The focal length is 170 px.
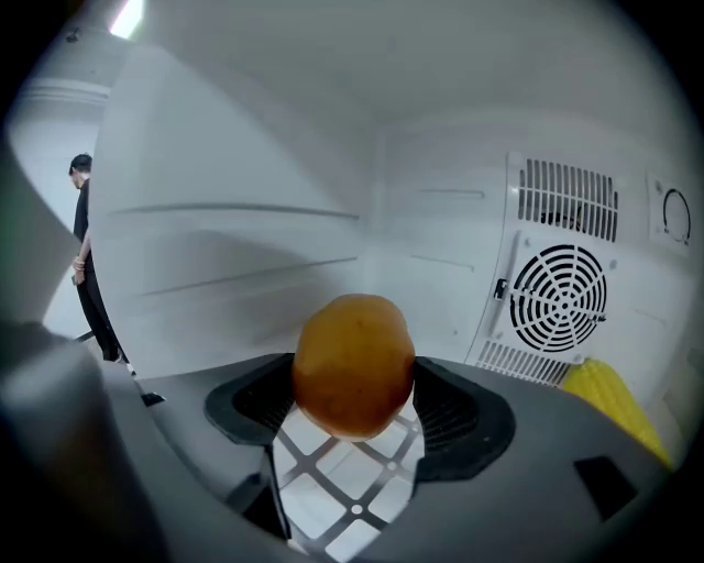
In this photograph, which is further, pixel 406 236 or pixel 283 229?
pixel 406 236

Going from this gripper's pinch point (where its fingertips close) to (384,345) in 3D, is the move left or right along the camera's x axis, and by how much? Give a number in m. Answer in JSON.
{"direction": "right", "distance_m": 0.021}

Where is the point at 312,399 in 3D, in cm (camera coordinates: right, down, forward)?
(-1.8, 5.4, 6.4)

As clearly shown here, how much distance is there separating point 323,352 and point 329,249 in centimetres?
8.7

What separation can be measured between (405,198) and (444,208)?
3.4 cm

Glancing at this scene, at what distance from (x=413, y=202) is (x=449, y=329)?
4.35 inches

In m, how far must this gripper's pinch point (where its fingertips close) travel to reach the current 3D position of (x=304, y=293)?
0.055

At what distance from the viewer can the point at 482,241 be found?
101 millimetres

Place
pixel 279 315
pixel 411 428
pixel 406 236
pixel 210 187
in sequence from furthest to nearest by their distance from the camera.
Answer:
pixel 411 428 → pixel 406 236 → pixel 279 315 → pixel 210 187

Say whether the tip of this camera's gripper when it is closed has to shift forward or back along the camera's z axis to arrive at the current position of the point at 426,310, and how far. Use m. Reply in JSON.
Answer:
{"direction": "forward", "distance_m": 0.031}

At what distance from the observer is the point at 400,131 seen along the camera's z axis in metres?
0.113

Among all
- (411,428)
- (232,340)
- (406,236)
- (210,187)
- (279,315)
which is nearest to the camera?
(210,187)

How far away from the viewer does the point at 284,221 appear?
0.325 ft

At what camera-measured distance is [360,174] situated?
0.133 m

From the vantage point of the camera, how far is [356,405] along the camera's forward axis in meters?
0.060

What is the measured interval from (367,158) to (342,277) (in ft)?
0.367

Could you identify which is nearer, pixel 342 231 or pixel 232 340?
pixel 232 340

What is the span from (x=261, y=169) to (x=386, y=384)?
0.421ft

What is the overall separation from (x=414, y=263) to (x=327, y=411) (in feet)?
0.401

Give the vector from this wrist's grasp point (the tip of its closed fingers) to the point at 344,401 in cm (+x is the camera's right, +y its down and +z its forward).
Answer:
(0.3, -0.1, -4.6)

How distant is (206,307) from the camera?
7.3cm

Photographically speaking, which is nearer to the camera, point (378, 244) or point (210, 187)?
point (210, 187)

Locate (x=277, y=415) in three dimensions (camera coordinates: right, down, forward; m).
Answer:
(-0.037, 0.066, 0.063)

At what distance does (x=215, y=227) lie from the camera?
69mm

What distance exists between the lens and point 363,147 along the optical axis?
0.124 metres

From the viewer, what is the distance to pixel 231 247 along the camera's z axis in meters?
0.078

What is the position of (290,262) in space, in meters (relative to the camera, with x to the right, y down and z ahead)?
(-0.043, -0.011, 0.109)
